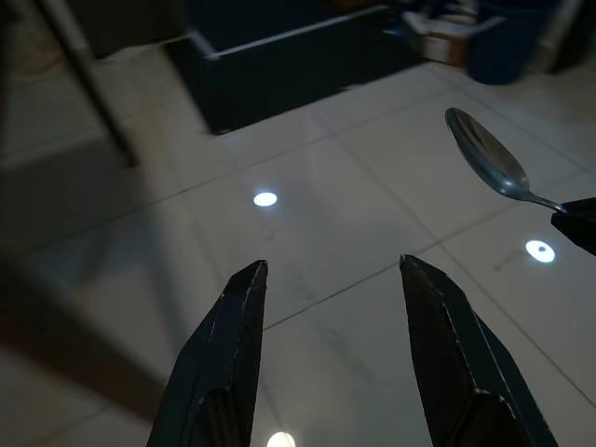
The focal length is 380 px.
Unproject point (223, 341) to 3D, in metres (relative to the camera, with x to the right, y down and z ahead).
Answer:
(-0.015, 0.024, 0.075)

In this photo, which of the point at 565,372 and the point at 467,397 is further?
the point at 565,372

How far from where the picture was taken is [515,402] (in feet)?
0.217

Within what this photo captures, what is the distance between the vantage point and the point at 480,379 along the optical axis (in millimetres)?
68

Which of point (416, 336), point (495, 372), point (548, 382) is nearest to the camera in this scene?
point (495, 372)

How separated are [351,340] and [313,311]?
0.111 meters

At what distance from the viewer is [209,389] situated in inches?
2.65

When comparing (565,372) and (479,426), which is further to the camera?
(565,372)

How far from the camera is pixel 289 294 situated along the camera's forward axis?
92.8 centimetres

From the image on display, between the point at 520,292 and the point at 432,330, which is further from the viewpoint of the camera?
the point at 520,292

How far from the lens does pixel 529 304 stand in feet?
2.888

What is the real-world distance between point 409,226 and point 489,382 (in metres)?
1.006

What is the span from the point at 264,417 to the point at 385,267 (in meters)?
0.446

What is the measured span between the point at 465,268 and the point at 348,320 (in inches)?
12.90

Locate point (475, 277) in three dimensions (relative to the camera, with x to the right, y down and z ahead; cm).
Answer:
(42.5, 14.0, 92.9)

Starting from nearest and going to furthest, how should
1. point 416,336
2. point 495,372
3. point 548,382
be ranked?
point 495,372 → point 416,336 → point 548,382

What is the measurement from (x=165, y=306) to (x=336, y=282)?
0.424 metres

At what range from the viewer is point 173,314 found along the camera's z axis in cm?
91.0

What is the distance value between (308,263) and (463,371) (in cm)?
91.6

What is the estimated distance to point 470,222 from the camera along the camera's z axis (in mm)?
1038

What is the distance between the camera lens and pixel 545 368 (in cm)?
79.2

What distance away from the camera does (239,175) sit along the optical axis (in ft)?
4.003

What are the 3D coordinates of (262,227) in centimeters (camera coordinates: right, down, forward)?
(-11.2, 1.9, 106.9)
